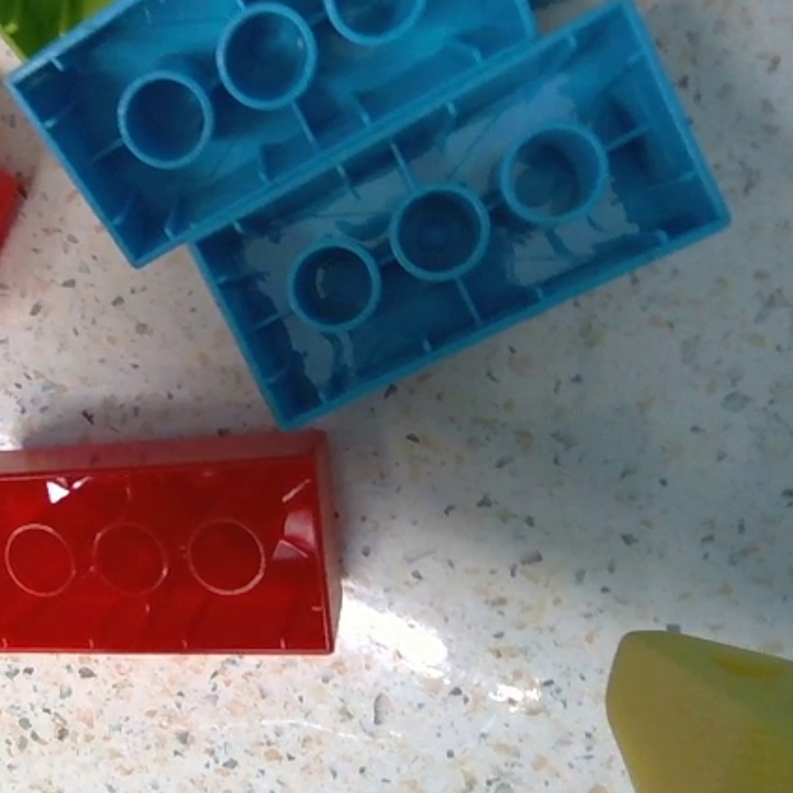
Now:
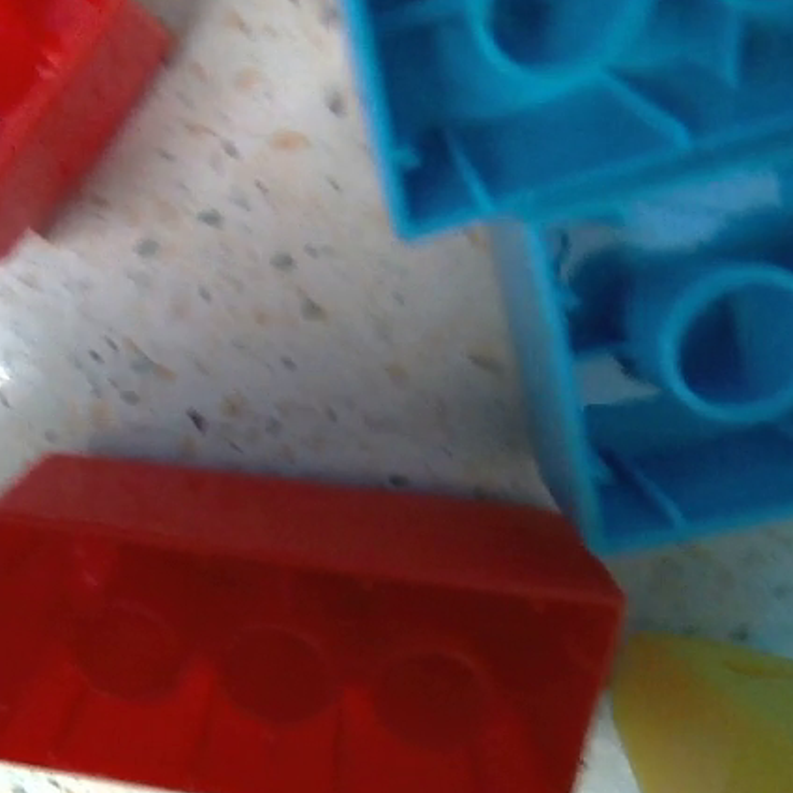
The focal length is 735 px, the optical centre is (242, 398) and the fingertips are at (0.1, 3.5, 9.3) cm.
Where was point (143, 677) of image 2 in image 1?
[53, 576]
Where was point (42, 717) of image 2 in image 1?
out of view
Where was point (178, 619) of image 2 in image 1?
[66, 531]
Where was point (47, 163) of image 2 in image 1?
out of view
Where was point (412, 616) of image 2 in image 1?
[202, 500]
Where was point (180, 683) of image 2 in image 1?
[75, 575]
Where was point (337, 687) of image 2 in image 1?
[167, 559]
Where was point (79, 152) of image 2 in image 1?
out of view
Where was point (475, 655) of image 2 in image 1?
[245, 518]
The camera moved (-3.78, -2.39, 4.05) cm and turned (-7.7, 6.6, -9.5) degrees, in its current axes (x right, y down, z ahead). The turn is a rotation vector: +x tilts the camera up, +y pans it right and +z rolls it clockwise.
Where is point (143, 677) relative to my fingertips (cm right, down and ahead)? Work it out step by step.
Match in image 1: (53, 576)
Lens distortion: small
Corrected for the turn = (53, 576) rotated by (7.7, -6.6, 9.5) degrees = (-55, 438)
Parallax in y = 438 − 677 = -239 px
Pixels from centre = 438 − 398 = 40 px
Depth = (focal length × move down − pixels from centre × move ahead) / parallax = (735 × (-2.39) − 40 × 4.05) / (-239) = (-1756.65 − 162) / (-239) = -1918.65 / (-239) = 8.0 cm
Right of the camera = (x − centre x) × depth / focal length = (143 − 242) × 8.0 / 735 = -1.1 cm
Down from the camera = (y − centre y) × depth / focal length = (677 − 398) × 8.0 / 735 = 3.0 cm
From the fingertips = (right, down, depth) − fingertips = (-1.1, 3.0, 8.0) − (0.1, 3.5, 9.3) = (-1.2, -0.5, -1.3) cm
Is that point where the fingertips would close? yes
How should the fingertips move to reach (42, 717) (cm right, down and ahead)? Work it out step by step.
Match in image 1: out of view, so can't triangulate
Depth ≈ 8.2 cm
Right of the camera = (x − centre x) × depth / focal length = (42 − 242) × 8.2 / 735 = -2.2 cm
Down from the camera = (y − centre y) × depth / focal length = (717 − 398) × 8.2 / 735 = 3.6 cm
From the fingertips = (right, down, depth) − fingertips = (-2.2, 3.6, 8.2) − (0.1, 3.5, 9.3) = (-2.3, 0.1, -1.1) cm
Is that point where the fingertips would close? maybe
